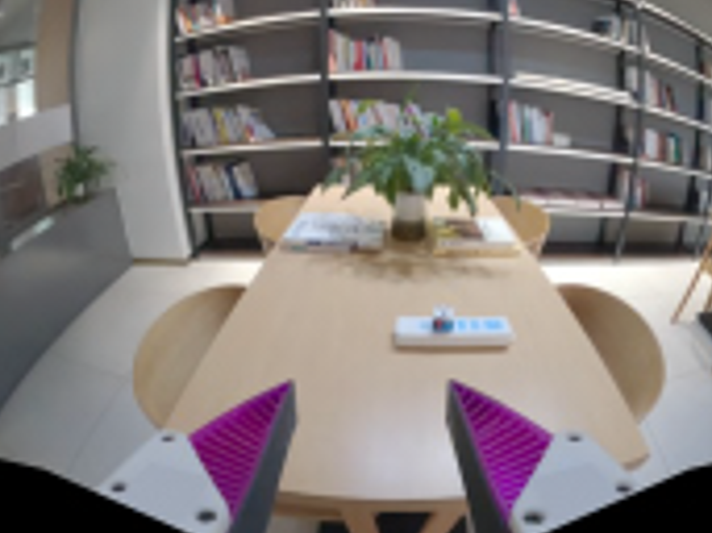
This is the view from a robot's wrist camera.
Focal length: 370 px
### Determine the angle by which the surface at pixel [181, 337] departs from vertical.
34°

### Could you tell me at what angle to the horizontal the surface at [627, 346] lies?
59°

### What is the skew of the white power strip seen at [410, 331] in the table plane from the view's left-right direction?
6°

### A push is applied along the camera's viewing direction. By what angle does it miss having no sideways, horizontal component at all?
62°

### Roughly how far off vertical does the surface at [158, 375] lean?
32°

